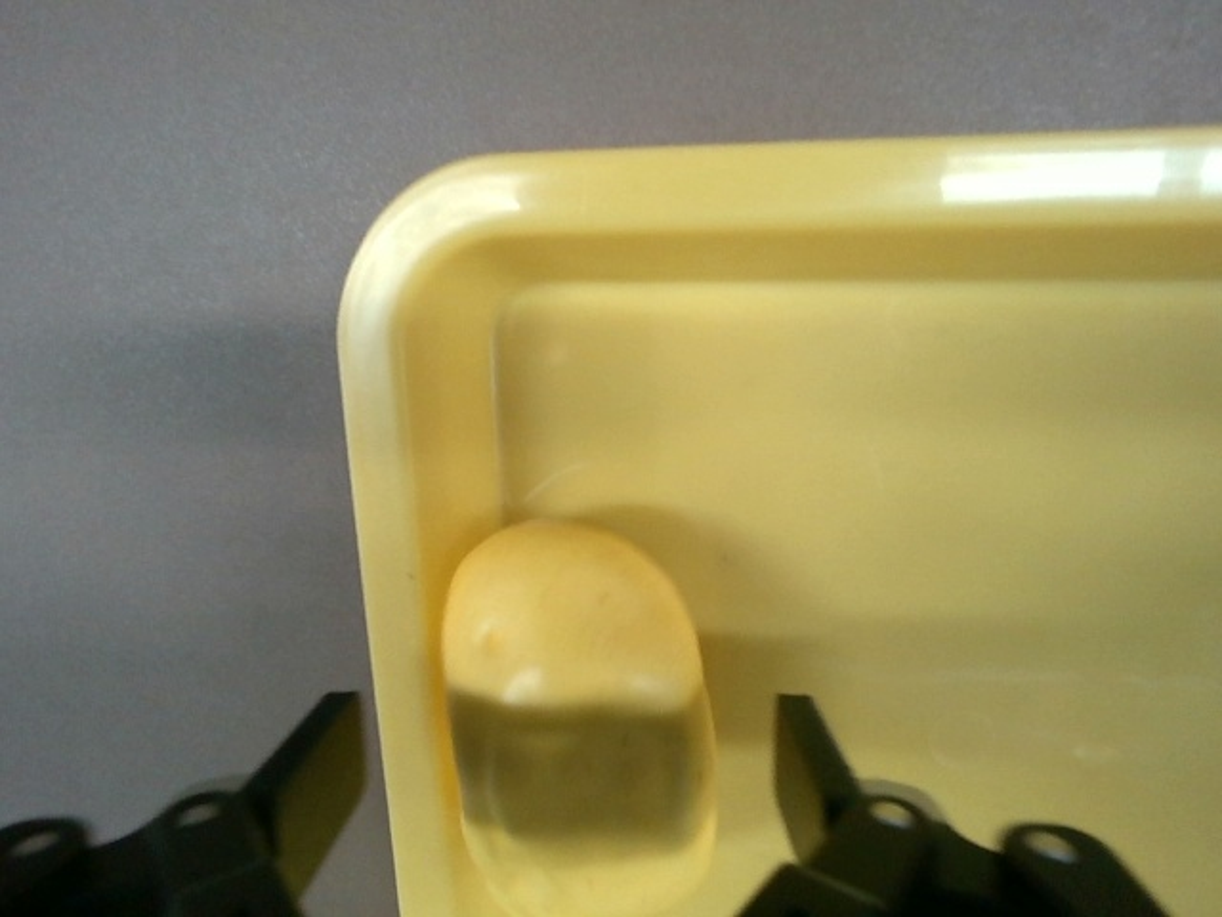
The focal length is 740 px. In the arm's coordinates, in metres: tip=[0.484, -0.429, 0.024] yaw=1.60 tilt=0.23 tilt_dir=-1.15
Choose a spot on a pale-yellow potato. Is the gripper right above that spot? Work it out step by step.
Pale-yellow potato: at (573, 726)
Going straight down, the gripper lands at: (570, 746)
Offset right in the picture ≈ 0.003 m
Offset up in the picture ≈ 0.009 m
Picture right, in the arm's axes = (cos(yaw), sin(yaw)) = (cos(1.60), sin(1.60)) = (-0.029, 1.000)
Picture up, in the arm's axes = (-sin(yaw), cos(yaw)) = (-1.000, -0.029)
Move = offset right × picture right + offset up × picture up = 0.003 × (-0.029, 1.000) + 0.009 × (-1.000, -0.029) = (-0.009, 0.003) m
New position = tip + move = (0.484, -0.429) + (-0.009, 0.003) = (0.475, -0.426) m
Length of the move = √((-0.009)² + 0.003²) = 0.009 m
Lined up (within 0.02 m)? 0.009 < 0.02, so yes
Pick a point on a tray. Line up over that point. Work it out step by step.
Tray: at (860, 459)
Going straight down, the gripper lands at: (570, 746)
Offset right in the picture ≈ 0.063 m
Offset up in the picture ≈ 0.061 m
Picture right, in the arm's axes = (cos(yaw), sin(yaw)) = (cos(1.60), sin(1.60)) = (-0.029, 1.000)
Picture up, in the arm's axes = (-sin(yaw), cos(yaw)) = (-1.000, -0.029)
Move = offset right × picture right + offset up × picture up = 0.063 × (-0.029, 1.000) + 0.061 × (-1.000, -0.029) = (-0.063, 0.061) m
New position = tip + move = (0.484, -0.429) + (-0.063, 0.061) = (0.421, -0.368) m
Length of the move = √((-0.063)² + 0.061²) = 0.088 m
Lined up already (within 0.02 m)? 0.088 ≥ 0.02, so no
